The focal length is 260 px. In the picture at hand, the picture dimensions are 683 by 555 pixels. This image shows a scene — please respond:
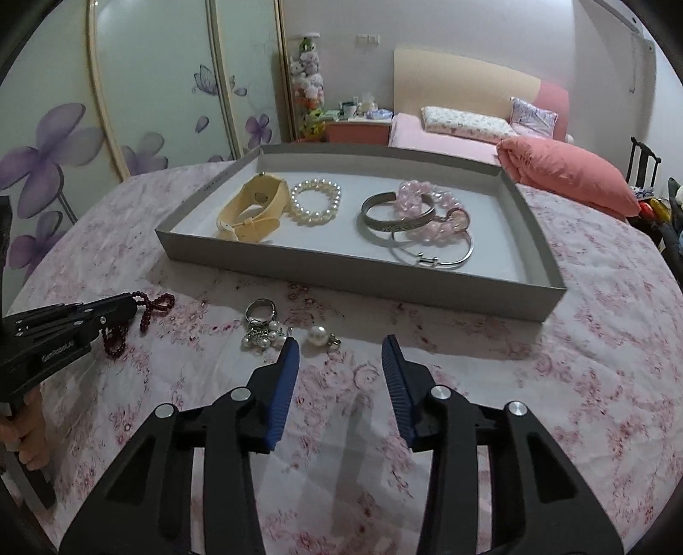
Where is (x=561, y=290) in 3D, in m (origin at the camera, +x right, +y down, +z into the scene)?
(0.138, 0.009, 0.123)

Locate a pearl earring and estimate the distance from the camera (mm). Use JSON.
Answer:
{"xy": [318, 335], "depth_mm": 145}

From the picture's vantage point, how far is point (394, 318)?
0.528 feet

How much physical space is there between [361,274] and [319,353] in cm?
5.3

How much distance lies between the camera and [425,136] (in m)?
1.340

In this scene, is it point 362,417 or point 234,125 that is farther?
point 234,125

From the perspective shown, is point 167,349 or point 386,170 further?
point 386,170

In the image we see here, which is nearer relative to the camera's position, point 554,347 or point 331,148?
point 554,347

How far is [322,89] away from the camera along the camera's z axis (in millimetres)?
1737

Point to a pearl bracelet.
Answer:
(316, 200)

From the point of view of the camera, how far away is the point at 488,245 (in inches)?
8.03

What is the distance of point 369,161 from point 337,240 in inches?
5.77

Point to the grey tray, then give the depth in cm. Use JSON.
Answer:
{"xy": [363, 284], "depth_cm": 16.6}

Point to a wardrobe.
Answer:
[128, 85]

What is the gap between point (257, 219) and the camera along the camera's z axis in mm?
206

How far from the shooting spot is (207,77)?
3.208ft

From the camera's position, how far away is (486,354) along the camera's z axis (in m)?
0.137

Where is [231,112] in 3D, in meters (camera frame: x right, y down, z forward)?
(-0.648, -0.970, 1.226)

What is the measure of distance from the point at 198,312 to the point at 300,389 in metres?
0.097

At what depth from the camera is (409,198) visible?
0.241 meters

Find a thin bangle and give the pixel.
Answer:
(435,256)

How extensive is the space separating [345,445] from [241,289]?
12.9cm

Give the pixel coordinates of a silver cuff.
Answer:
(397, 213)
